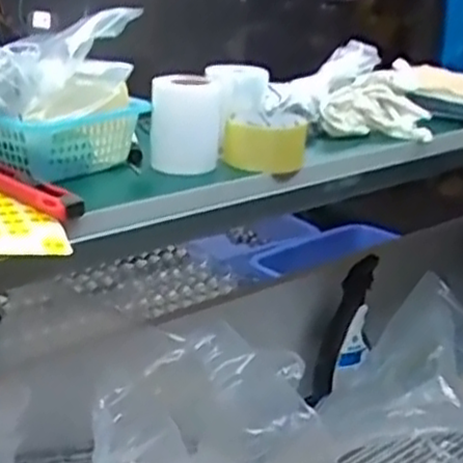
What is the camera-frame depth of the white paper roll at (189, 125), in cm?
77.5
